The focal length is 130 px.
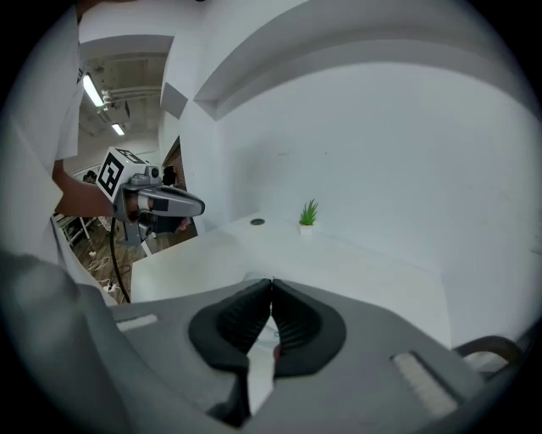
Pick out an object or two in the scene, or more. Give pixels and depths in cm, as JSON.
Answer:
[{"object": "pack", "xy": [265, 336], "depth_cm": 16.2}]

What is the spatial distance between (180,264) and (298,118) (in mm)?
621

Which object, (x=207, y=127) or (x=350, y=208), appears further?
(x=207, y=127)

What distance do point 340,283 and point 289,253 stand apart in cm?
16.6

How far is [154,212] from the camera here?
155mm

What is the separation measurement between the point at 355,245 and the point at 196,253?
20.97 inches

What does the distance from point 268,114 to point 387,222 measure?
0.60 meters

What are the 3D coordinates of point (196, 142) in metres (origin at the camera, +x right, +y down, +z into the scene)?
(-0.498, -0.497, 0.714)

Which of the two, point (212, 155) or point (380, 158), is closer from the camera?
point (380, 158)

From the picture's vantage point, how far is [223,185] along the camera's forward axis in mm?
929

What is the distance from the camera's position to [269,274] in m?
0.31

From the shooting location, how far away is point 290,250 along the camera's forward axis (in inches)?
15.48

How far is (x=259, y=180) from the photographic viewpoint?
62.8cm

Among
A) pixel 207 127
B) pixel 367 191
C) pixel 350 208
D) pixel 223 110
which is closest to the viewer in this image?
pixel 367 191

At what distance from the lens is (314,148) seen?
38.9cm

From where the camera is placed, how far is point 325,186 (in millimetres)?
408

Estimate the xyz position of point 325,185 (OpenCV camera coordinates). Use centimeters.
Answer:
(18.3, -10.8, 40.7)

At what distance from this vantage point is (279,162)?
19.88 inches
